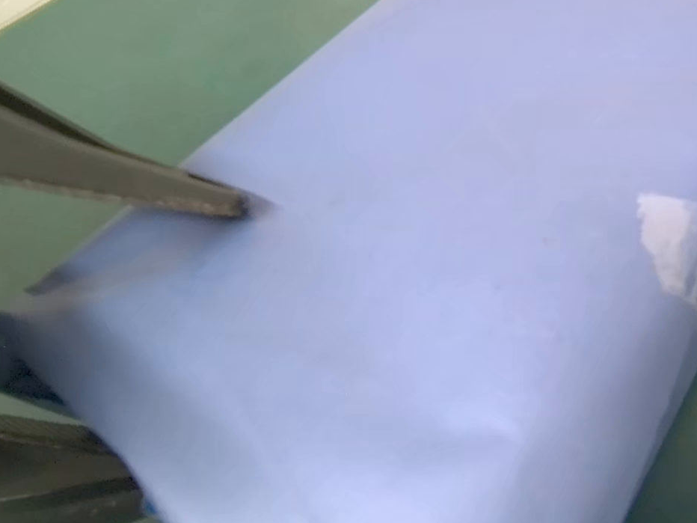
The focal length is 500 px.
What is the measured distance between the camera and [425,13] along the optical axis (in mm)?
171

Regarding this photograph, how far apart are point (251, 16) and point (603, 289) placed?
38.9 cm

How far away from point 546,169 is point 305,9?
329 millimetres

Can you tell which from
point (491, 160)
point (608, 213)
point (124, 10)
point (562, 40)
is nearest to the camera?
point (608, 213)

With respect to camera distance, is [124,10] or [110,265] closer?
[110,265]

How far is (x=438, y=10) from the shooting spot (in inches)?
6.67

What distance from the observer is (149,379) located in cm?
10.5

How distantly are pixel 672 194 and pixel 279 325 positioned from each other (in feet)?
0.280

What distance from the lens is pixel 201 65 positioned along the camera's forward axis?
38.3cm

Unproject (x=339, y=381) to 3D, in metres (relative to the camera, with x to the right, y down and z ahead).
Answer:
(-0.001, 0.020, 0.090)

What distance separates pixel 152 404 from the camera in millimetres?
101

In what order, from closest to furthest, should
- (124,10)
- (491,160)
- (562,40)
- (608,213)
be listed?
(608,213) < (491,160) < (562,40) < (124,10)

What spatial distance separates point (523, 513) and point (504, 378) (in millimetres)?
21

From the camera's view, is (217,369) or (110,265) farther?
(110,265)

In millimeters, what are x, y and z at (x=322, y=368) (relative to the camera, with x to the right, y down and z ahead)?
(-4, 18, 93)

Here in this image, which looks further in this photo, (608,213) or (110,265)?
(110,265)

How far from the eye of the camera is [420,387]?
3.34 inches

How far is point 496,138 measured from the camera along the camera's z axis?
122 mm

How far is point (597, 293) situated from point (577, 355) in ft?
0.045

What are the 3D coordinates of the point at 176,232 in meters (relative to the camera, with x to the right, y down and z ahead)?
(-0.039, -0.006, 0.134)

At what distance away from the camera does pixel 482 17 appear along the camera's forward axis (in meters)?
0.159

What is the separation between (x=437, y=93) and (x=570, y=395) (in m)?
0.093

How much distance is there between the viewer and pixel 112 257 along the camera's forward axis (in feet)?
0.440
